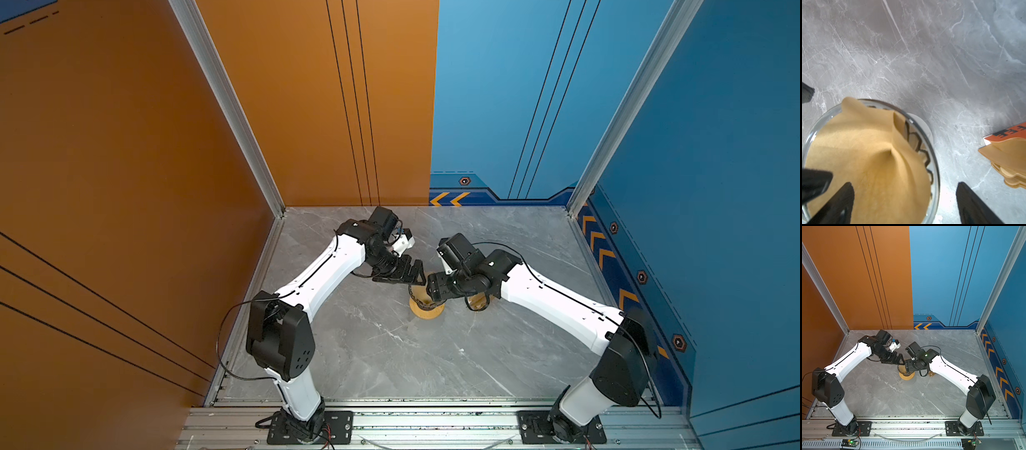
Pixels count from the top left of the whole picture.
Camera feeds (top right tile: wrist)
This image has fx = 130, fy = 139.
Input: From where the fingers are now, what move reaches the dripper @ (x=816, y=129)? Give all three directions.
(a) right 3 in, then down 1 in, then forward 1 in (b) left 3 in, then up 1 in, then forward 1 in (c) right 3 in, then up 1 in, then forward 1 in (d) left 3 in, then down 1 in, then forward 1 in
Output: (b)
